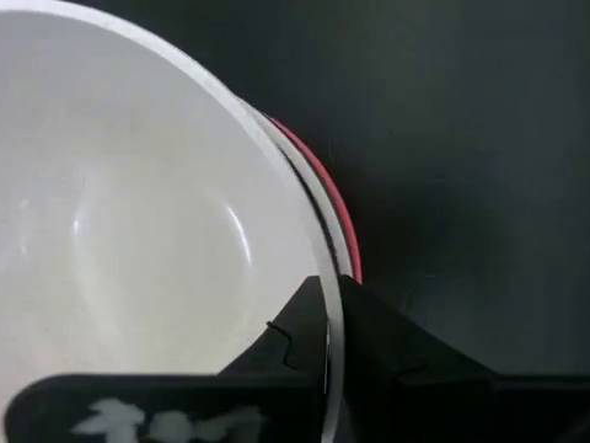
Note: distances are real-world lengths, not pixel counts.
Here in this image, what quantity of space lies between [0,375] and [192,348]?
67 millimetres

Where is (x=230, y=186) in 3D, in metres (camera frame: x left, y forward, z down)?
(0.021, 0.130, -0.011)

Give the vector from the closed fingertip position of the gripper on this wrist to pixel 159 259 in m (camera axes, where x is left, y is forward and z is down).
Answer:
(0.059, 0.036, -0.005)

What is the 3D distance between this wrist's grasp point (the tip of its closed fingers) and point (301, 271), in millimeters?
10

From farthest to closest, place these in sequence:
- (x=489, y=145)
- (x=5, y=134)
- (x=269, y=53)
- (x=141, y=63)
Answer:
(x=269, y=53) → (x=489, y=145) → (x=5, y=134) → (x=141, y=63)

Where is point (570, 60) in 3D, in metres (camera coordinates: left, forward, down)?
(-0.123, 0.177, -0.072)

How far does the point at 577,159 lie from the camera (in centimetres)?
18.0

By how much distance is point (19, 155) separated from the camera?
0.13 m

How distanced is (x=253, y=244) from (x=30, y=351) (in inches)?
3.64

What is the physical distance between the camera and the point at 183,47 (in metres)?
0.22

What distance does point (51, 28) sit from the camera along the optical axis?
9.4cm

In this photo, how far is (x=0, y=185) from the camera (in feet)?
0.44

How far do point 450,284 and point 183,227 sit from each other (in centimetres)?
13.4

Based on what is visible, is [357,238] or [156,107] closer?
[156,107]

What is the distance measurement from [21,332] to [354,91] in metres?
0.18

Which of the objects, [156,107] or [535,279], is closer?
[156,107]

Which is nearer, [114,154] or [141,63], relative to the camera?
[141,63]

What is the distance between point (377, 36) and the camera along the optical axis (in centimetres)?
19.6

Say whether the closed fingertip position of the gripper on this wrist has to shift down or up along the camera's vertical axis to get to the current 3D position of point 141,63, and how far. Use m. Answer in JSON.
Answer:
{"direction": "up", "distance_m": 0.061}

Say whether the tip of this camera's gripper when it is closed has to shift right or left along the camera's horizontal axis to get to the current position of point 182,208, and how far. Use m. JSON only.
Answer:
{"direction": "left", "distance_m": 0.049}

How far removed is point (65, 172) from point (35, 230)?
2.5cm

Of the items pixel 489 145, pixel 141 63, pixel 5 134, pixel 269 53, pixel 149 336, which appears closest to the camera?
pixel 141 63

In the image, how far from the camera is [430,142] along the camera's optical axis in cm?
19.5

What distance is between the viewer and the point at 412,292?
204 millimetres

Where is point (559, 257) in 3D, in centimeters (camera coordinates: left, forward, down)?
(-12.4, 18.6, 1.7)

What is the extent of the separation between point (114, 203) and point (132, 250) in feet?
0.06

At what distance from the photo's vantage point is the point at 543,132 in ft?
0.60
